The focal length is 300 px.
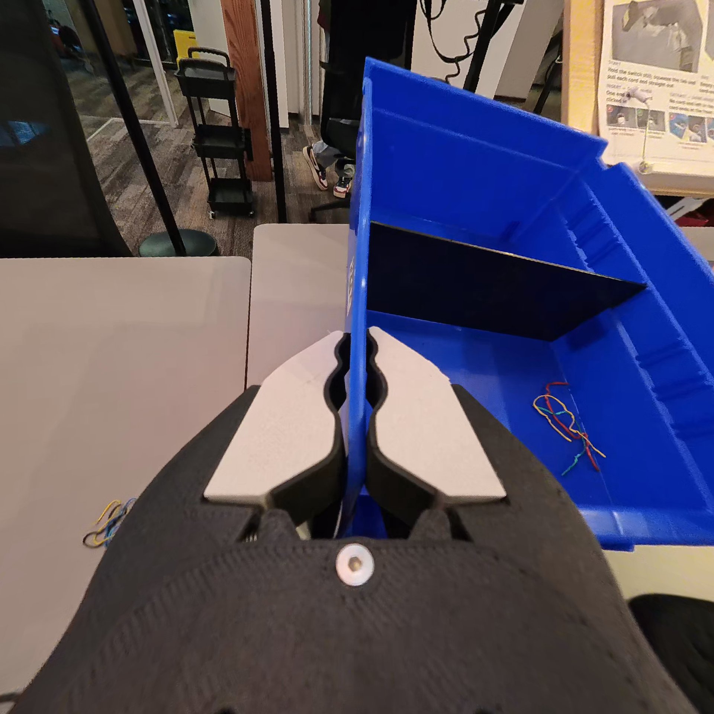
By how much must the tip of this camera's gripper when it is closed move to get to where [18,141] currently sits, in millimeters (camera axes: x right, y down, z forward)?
(-625, -387, 411)

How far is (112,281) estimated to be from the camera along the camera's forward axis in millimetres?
466

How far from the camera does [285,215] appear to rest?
1.87 m

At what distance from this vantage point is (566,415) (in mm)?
225

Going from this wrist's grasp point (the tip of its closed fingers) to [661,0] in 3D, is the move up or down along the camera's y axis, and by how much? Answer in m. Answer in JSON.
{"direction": "up", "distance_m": 0.387}

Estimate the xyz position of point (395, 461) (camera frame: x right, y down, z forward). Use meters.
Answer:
(0.009, 0.024, 0.069)

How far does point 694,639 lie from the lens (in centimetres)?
19.5

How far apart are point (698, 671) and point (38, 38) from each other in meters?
1.06

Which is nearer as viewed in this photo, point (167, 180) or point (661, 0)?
point (661, 0)

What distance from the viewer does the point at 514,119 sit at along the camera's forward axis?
240 millimetres

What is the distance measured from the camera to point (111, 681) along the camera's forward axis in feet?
0.12

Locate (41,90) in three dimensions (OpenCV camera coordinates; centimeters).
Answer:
(-54.6, -46.0, 51.8)

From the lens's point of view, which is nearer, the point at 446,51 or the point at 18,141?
the point at 18,141

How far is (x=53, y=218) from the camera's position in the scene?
620 mm

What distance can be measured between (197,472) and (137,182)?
9.505 ft

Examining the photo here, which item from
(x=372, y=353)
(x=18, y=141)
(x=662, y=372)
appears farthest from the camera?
(x=18, y=141)

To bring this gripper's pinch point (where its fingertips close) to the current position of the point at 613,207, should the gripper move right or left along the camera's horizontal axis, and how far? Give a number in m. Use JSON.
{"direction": "right", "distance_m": 0.199}

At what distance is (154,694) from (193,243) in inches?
74.46

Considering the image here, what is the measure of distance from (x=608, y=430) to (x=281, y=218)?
79.08 inches

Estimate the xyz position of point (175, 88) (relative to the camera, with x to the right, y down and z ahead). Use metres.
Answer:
(-2.240, -3.313, 3.694)

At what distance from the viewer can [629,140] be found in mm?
339

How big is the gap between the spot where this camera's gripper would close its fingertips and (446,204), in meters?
0.23

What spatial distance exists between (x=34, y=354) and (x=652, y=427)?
0.61 m

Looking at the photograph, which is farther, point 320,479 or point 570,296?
point 570,296

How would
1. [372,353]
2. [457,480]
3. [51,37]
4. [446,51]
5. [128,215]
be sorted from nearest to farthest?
[457,480] < [372,353] < [51,37] < [128,215] < [446,51]

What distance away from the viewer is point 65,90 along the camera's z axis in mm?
523

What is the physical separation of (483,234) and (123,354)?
1.496ft
